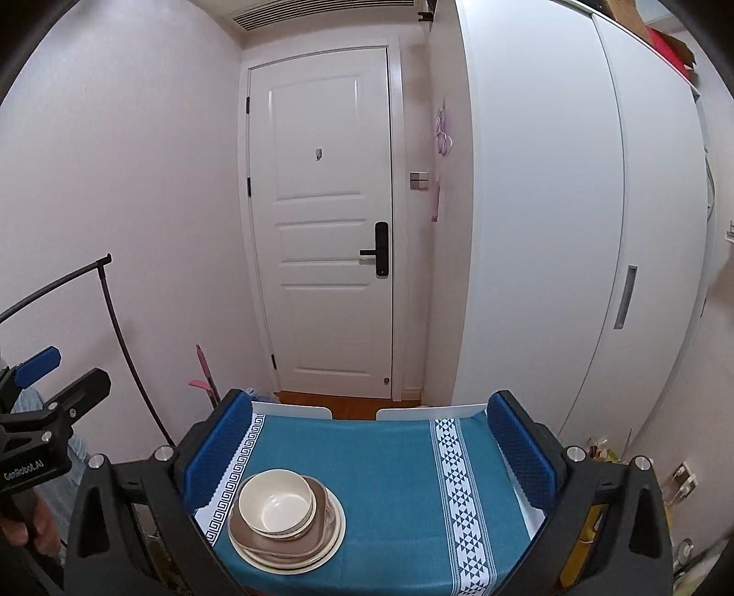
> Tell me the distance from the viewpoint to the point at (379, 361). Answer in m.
1.58 meters.
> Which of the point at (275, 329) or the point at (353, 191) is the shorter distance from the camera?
The point at (353, 191).
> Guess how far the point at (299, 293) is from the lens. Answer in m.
1.46 meters.
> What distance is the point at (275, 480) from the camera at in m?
0.39 meters.
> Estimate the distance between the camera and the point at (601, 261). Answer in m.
0.58 meters.
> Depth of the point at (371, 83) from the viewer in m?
1.01 meters.
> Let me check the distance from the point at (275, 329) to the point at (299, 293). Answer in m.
0.28 meters.
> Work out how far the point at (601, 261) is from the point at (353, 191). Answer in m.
1.08 meters.
